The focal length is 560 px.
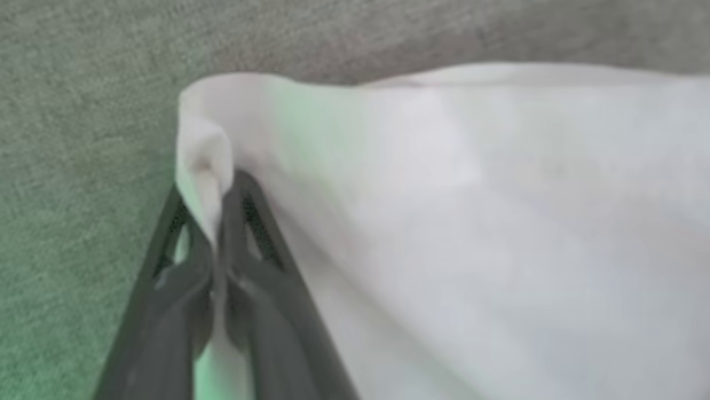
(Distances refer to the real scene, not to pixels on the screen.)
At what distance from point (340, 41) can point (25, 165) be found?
0.070 m

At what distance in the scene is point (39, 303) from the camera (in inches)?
4.22

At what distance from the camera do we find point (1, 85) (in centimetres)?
9.9

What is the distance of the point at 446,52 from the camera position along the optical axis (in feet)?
0.407

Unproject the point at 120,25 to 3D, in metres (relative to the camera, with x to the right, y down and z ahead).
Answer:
(-0.047, -0.035, 0.104)

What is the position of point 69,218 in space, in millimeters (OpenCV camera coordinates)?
(-57, 5, 106)

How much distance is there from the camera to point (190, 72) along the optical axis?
10.9 centimetres

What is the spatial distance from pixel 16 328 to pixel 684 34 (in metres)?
0.157

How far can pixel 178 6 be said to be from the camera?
0.107 meters

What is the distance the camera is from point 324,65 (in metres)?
0.117

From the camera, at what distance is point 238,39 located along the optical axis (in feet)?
0.365

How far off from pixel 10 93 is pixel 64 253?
0.034m

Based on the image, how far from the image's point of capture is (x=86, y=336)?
11.1 centimetres

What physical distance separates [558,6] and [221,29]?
0.074 metres

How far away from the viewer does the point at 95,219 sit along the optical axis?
108 mm

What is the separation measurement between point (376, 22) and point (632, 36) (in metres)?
0.058

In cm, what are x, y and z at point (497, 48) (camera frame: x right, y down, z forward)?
(3.0, -3.3, 12.8)
